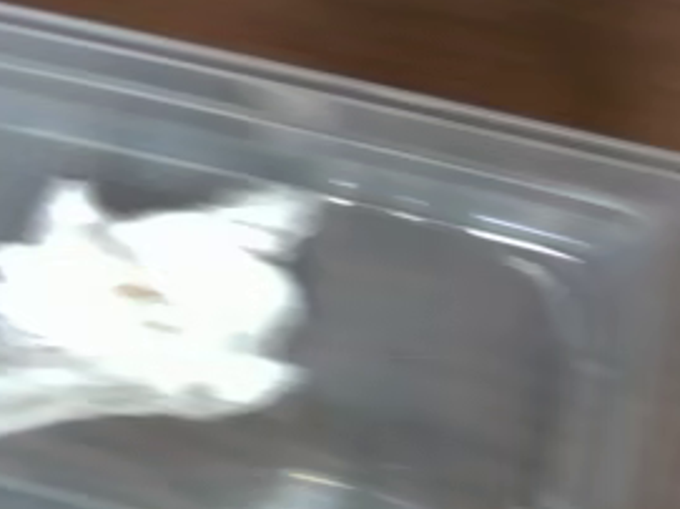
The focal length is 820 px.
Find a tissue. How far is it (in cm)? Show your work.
Pixel: (116, 317)
Edge pixels: (71, 182), (110, 417)
Size in the image = sqrt((110 - 71)^2 + (417 - 182)^2) = 238 px
True size ≈ 7.9 cm
Distance = focal length * true size / size in the image = 820 * 7.9 / 238 = 27.2 cm
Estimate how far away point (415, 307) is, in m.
0.262
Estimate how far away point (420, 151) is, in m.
0.266
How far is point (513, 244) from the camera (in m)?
0.261
